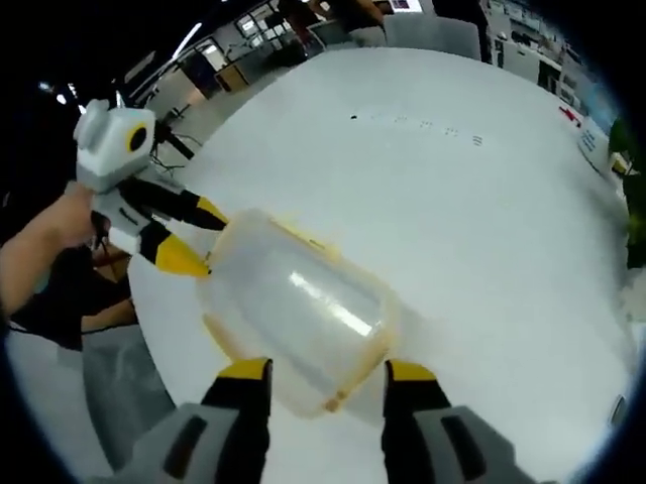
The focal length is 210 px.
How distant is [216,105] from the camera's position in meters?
3.151

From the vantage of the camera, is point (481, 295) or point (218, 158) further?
point (218, 158)

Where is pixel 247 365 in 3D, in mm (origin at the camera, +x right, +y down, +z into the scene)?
(-38, 53, 90)

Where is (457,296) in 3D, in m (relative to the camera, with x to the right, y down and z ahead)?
(0.124, 0.037, 0.168)

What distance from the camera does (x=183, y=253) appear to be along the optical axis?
14.1cm

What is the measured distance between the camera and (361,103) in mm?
324

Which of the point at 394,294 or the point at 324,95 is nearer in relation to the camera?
the point at 394,294

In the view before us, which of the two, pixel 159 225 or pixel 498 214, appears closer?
pixel 159 225

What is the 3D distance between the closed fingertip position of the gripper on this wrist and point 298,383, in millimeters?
102

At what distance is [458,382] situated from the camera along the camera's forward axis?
0.138m

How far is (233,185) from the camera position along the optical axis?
1.136 ft

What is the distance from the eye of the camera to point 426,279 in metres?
0.185

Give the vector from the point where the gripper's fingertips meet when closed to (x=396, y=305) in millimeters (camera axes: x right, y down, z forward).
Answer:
(55, -11, 59)

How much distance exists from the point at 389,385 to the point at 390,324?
0.358ft

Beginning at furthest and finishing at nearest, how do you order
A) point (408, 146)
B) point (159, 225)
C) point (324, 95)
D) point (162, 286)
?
point (324, 95)
point (162, 286)
point (408, 146)
point (159, 225)

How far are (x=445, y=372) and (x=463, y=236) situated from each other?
0.135 m

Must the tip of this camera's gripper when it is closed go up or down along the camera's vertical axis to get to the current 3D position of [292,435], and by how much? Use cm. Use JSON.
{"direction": "down", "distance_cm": 13.5}

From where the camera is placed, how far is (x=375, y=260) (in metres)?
0.209

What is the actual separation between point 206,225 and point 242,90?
450.5cm

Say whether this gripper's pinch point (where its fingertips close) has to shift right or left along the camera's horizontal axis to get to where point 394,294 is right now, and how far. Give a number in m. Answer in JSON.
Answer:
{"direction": "right", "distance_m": 0.054}

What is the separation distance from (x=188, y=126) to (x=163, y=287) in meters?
4.978

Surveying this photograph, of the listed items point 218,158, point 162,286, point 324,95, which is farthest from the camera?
point 218,158

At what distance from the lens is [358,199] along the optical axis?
0.242 metres

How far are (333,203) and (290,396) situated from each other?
22.6 centimetres

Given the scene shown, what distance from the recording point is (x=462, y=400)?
12.9cm

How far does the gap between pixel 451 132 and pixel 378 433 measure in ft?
1.277

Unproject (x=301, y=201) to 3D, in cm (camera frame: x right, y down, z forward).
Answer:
(-3.1, -7.4, 27.1)
